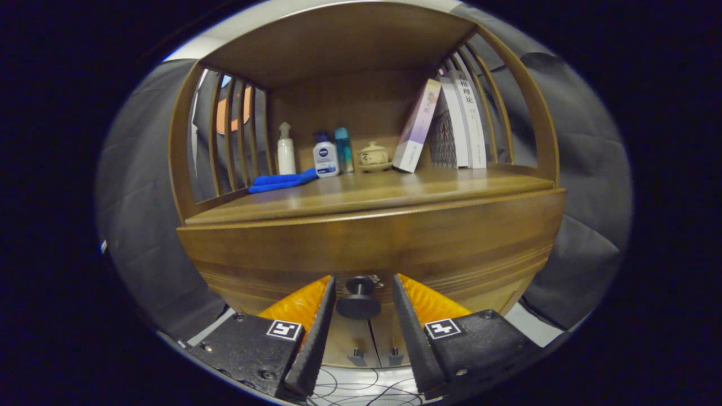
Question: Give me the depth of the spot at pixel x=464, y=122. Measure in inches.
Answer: 10.9 in

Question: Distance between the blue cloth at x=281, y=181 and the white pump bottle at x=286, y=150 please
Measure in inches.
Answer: 5.1 in

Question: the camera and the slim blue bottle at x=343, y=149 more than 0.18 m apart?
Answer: yep

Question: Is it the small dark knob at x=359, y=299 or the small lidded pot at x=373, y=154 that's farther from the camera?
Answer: the small lidded pot

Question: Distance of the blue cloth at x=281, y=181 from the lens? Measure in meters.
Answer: 0.359 m

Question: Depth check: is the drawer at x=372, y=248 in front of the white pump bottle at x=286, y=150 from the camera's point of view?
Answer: yep

